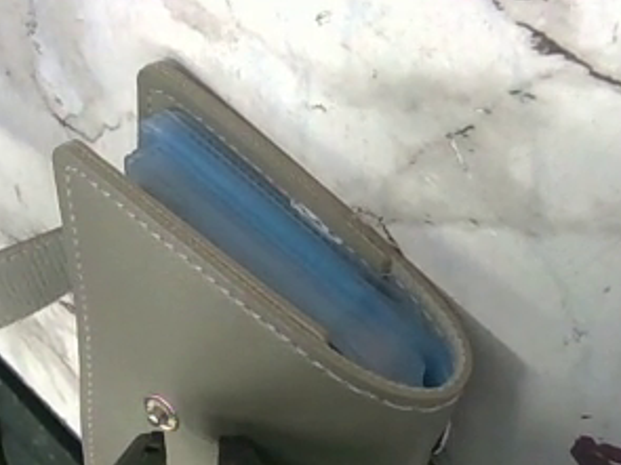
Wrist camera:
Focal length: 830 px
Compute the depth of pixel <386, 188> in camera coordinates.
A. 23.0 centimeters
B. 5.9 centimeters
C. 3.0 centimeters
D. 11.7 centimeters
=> D. 11.7 centimeters
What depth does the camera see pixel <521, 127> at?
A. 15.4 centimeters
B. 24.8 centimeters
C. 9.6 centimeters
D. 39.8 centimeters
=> C. 9.6 centimeters
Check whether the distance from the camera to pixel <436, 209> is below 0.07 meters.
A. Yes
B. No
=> B. No
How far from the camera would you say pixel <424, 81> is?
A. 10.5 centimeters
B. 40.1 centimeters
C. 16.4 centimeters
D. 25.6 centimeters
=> A. 10.5 centimeters
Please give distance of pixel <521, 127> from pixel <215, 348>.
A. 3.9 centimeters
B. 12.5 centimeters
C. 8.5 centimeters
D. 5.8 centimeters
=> D. 5.8 centimeters
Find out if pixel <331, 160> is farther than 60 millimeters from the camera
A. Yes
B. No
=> A. Yes
